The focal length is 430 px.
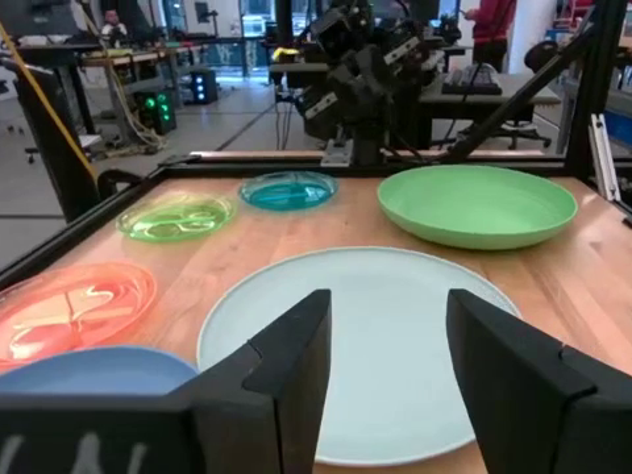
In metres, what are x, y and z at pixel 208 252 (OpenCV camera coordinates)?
(-0.129, 0.019, 0.528)

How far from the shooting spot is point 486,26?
12.110ft

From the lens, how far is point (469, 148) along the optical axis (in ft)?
2.391

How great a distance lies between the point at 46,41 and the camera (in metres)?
4.384

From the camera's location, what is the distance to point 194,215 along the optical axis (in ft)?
2.085

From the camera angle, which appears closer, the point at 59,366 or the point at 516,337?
the point at 516,337

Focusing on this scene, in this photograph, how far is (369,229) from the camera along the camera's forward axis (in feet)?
1.853

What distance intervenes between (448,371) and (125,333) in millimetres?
277

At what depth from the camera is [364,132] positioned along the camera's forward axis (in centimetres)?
73.9

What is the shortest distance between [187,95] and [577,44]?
5487mm

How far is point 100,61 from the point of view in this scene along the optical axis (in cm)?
443.4

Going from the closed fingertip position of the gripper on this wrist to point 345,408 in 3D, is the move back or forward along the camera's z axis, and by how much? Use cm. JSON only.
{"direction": "forward", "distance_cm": 17.5}

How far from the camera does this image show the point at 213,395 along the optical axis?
0.190 feet

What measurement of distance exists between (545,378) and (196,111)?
5.853 meters

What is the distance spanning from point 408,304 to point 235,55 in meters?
5.774

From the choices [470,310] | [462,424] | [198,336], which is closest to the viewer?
[470,310]

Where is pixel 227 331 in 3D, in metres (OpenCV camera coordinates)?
(-0.073, 0.078, 0.360)

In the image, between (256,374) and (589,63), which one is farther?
(589,63)

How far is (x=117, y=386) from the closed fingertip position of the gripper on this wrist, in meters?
0.269

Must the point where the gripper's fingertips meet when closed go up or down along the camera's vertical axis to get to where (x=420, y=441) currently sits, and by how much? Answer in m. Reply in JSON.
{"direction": "down", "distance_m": 0.103}

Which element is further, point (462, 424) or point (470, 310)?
point (462, 424)

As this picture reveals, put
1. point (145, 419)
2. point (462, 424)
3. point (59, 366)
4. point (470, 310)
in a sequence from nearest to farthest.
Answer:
point (145, 419) < point (470, 310) < point (462, 424) < point (59, 366)

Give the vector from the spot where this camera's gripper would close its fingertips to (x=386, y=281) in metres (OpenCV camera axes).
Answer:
(0.052, 0.024, 0.318)

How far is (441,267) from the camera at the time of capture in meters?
0.428

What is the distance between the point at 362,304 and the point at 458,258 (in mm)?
148

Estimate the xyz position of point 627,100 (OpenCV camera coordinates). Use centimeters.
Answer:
(172.7, -75.8, 221.6)

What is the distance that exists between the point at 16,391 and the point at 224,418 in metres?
0.339
